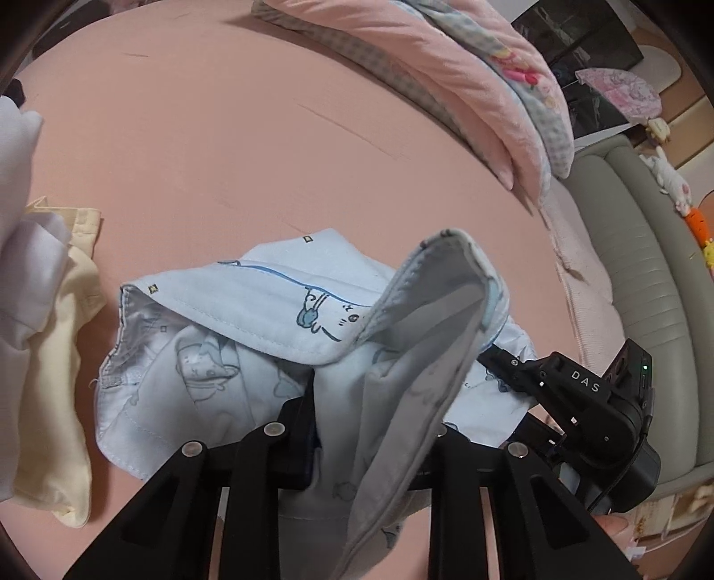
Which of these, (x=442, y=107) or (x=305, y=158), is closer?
(x=305, y=158)

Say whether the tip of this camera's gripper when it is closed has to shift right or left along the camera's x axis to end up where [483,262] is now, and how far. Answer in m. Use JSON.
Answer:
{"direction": "right", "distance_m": 0.035}

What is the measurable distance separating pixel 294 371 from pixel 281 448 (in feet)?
0.137

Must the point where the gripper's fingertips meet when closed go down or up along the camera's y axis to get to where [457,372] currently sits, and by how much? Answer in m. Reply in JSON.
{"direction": "up", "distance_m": 0.019}

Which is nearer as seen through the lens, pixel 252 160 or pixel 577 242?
pixel 252 160

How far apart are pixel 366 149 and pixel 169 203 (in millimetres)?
243

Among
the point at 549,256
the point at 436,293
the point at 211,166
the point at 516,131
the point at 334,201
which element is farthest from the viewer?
the point at 549,256

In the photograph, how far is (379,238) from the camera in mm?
256

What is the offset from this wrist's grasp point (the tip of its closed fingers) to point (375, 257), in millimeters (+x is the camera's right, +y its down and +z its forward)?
(21, -79, 113)

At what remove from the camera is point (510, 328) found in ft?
0.674

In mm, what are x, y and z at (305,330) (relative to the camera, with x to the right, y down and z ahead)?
(-19, 9, 112)

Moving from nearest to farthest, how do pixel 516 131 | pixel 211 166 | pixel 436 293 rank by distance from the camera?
pixel 436 293
pixel 211 166
pixel 516 131

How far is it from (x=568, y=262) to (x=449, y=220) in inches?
21.24

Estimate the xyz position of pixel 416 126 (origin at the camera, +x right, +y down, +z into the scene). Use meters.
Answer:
(0.121, -0.341, 0.428)

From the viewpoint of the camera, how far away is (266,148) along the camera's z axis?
0.227 meters

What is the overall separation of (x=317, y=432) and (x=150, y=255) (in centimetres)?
15.6

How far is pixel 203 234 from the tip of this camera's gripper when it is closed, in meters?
0.141

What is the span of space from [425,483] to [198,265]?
17.5 centimetres

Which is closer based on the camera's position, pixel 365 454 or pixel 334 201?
pixel 365 454

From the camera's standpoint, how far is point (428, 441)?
0.062 meters

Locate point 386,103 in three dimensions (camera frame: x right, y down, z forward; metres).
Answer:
(0.064, -0.379, 0.409)

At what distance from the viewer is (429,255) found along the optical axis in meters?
0.075

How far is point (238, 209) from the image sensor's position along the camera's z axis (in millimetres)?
191

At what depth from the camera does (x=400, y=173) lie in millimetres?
323

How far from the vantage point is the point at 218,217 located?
180mm

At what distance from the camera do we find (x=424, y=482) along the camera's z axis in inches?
2.51

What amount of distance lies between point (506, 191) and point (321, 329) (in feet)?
2.151
